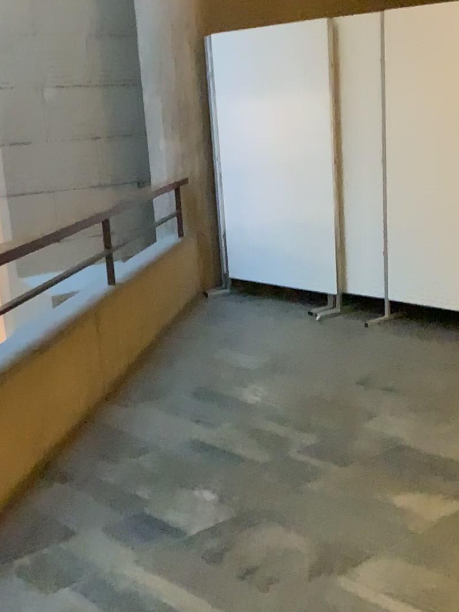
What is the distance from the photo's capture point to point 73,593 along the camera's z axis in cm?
288

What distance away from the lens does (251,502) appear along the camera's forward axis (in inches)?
136

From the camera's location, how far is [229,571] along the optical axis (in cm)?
295

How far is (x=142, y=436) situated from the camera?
13.8 ft

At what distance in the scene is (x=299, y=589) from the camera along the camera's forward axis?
2807mm

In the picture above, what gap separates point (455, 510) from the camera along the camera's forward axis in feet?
10.6

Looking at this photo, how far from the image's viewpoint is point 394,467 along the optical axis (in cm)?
367

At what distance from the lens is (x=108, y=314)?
502 cm
